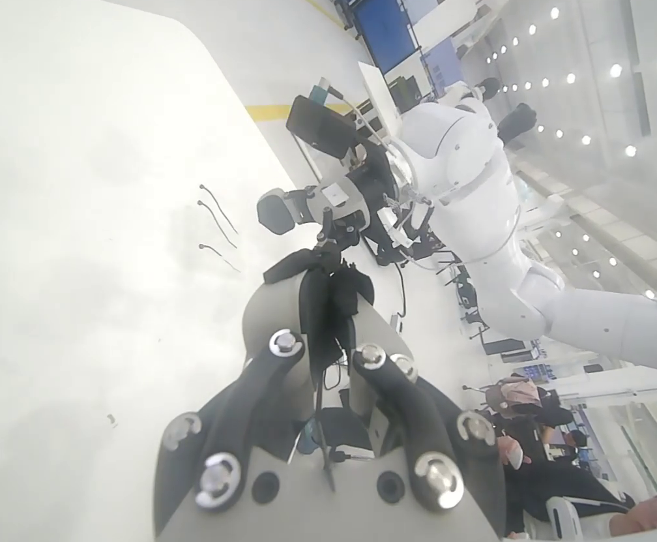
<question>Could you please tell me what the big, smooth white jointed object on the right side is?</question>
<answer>It is a white robot arm.</answer>
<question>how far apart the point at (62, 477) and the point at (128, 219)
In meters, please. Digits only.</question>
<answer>0.238</answer>
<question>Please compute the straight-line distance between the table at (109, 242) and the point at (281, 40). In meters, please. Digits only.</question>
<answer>3.322</answer>
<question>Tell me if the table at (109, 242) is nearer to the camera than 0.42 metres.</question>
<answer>yep</answer>
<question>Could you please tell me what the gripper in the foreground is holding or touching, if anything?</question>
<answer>A thin black strip, possibly a cable tie</answer>
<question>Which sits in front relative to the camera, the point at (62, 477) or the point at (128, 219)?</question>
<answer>point at (62, 477)</answer>
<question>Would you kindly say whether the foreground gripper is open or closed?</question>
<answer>The gripper looks closed, with its dark fingertips brought together.</answer>
